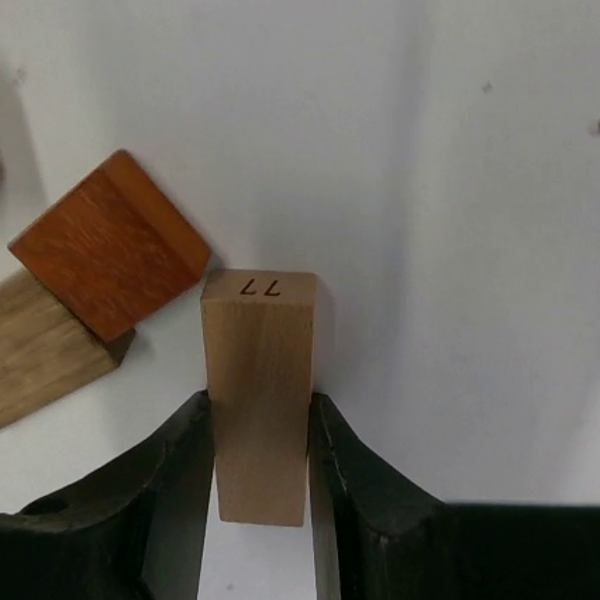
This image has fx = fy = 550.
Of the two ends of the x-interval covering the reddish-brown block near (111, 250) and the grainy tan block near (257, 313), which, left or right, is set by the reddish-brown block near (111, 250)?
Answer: left
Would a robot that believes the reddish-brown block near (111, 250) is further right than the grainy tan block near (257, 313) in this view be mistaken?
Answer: yes
